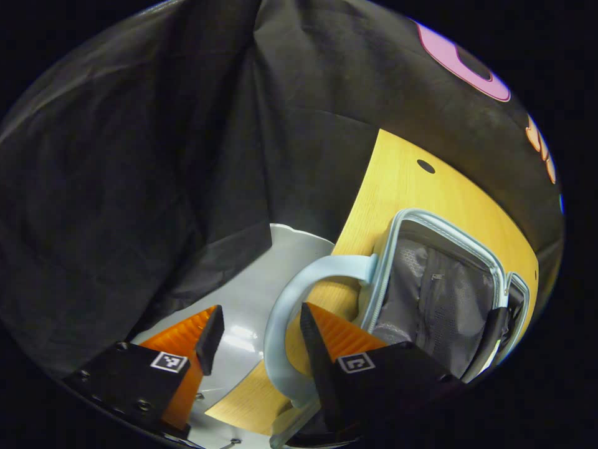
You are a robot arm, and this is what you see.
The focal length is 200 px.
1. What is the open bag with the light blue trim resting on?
It is resting on a light wood-coloured board.
2. please estimate depth for the spot @ <253, 299>
(in centimeters) Digits only.
80.6
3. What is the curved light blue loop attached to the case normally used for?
Carrying the case by hand
4. What's the z-distance of pixel <333, 102> from the camera in centimeters? Digits only.
48.1
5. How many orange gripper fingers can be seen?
Two
